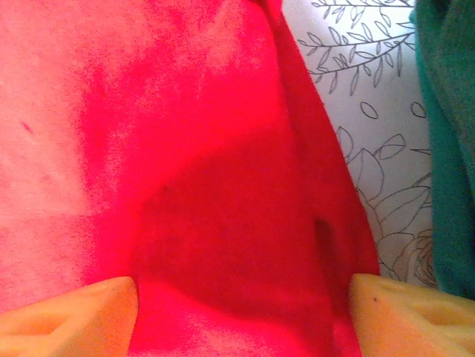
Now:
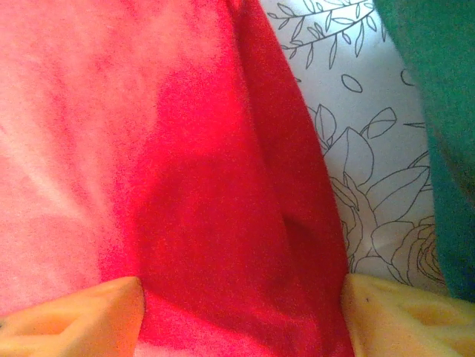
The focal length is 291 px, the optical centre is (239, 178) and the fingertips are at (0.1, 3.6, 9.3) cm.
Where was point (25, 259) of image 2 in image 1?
[34, 259]
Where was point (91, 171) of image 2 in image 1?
[117, 171]
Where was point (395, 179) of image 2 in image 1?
[400, 196]
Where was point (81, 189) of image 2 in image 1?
[103, 188]
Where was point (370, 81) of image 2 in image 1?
[385, 110]
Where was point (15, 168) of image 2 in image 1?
[37, 166]
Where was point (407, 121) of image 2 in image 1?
[414, 147]
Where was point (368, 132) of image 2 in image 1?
[380, 153]
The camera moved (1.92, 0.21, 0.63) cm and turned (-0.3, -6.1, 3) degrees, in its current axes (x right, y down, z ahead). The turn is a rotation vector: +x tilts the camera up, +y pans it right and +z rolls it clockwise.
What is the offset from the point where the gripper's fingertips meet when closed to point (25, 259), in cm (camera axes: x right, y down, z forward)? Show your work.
Same point in image 1: (34, 259)
Lens distortion: small
Without the rotation = (34, 259) rotated by (0.3, 6.1, -3) degrees = (82, 261)
Shift in x = 82 - 25 = 57 px
Pixels from centre = 82 - 239 = -157 px
Depth = (focal length × move right - pixels from centre × move ahead) / shift = (291 × 1.92 - (-157) × 0.63) / 57 = (558.72 - (-98.91)) / 57 = 657.63 / 57 = 11.5 cm
Right of the camera ≈ -8.6 cm
Down from the camera ≈ 3.3 cm
From the fingertips = (right, down, depth) - fingertips = (-8.6, 3.3, 11.5) - (0.1, 3.6, 9.3) = (-8.7, -0.3, 2.2) cm
Between the fingers? no
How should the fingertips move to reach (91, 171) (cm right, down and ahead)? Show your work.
Same point in image 1: (117, 171)
Lens distortion: small
Without the rotation = (117, 171) rotated by (0.3, 6.1, -3) degrees = (152, 175)
Shift in x = 152 - 91 = 61 px
Pixels from centre = 152 - 239 = -87 px
Depth = (focal length × move right - pixels from centre × move ahead) / shift = (291 × 1.92 - (-87) × 0.63) / 61 = (558.72 - (-54.81)) / 61 = 613.53 / 61 = 10.1 cm
Right of the camera = (x - centre x) × depth / focal length = (91 - 239) × 10.1 / 291 = -5.1 cm
Down from the camera = (y - centre y) × depth / focal length = (171 - 178) × 10.1 / 291 = -0.2 cm
From the fingertips = (right, down, depth) - fingertips = (-5.1, -0.2, 10.1) - (0.1, 3.6, 9.3) = (-5.2, -3.8, 0.8) cm
Between the fingers? no
